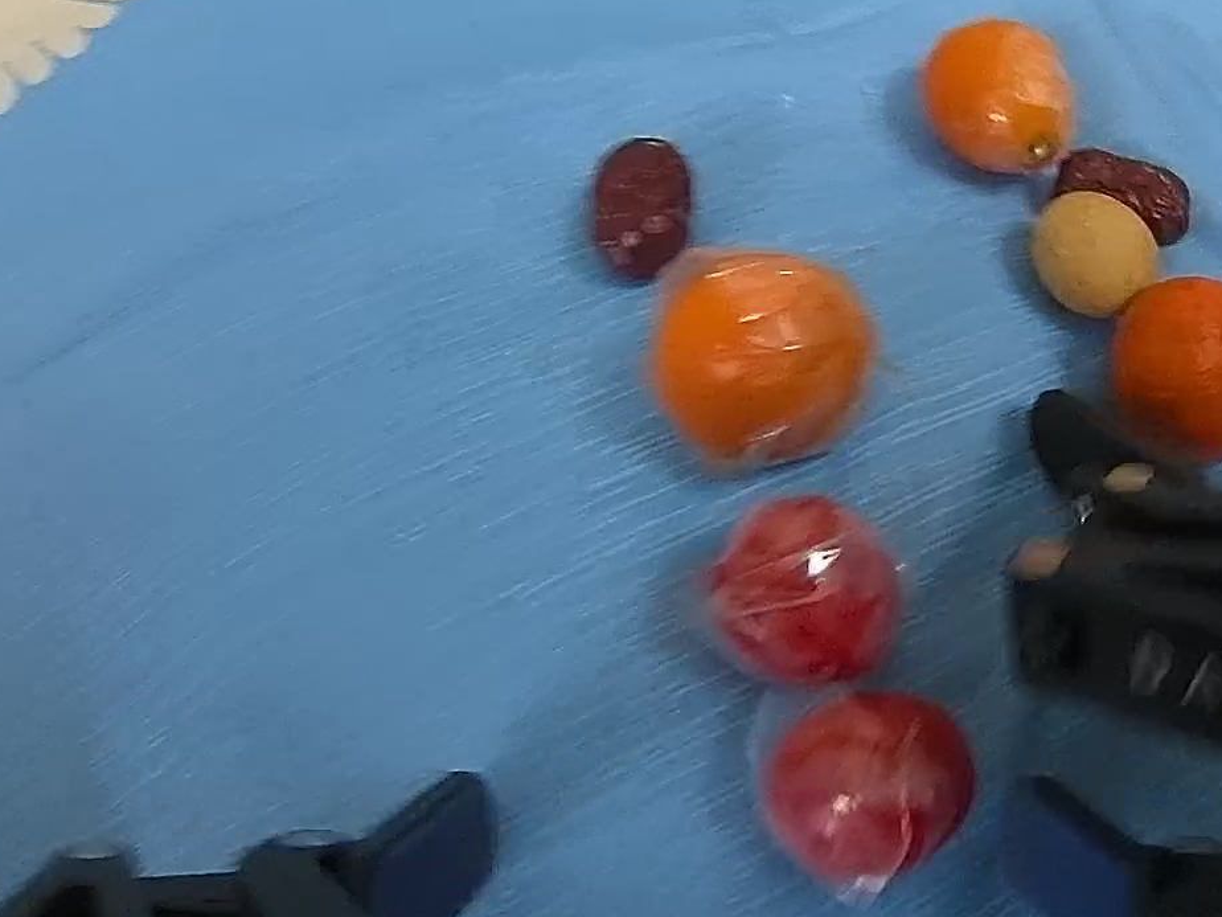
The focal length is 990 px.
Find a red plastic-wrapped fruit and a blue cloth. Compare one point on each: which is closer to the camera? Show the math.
Red plastic-wrapped fruit: at (803, 590), depth ~ 14.7 cm
Blue cloth: at (216, 471), depth ~ 17.4 cm
Depths: 14.7 < 17.4
Closer to the camera: red plastic-wrapped fruit
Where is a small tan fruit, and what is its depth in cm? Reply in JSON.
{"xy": [1090, 250], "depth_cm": 18.1}
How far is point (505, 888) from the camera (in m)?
0.147
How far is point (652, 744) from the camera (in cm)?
15.7
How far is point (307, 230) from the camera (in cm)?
19.6
